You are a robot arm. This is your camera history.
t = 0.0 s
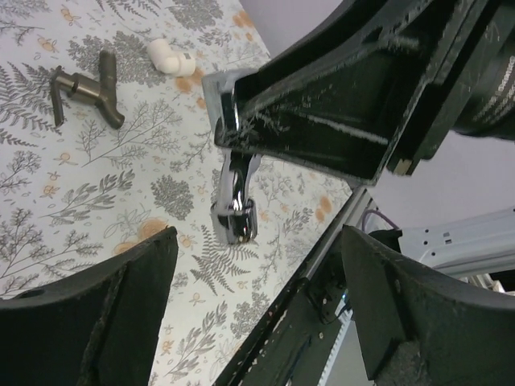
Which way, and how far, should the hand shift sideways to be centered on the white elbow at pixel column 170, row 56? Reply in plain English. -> My estimate is 129 millimetres left.
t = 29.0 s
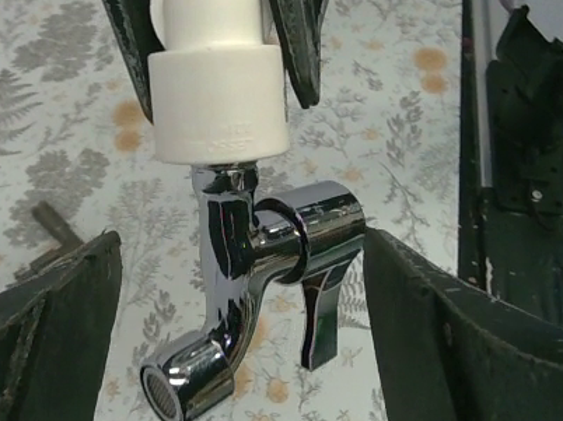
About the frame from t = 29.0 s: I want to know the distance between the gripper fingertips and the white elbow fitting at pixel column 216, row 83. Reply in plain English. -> 45 millimetres, roughly.
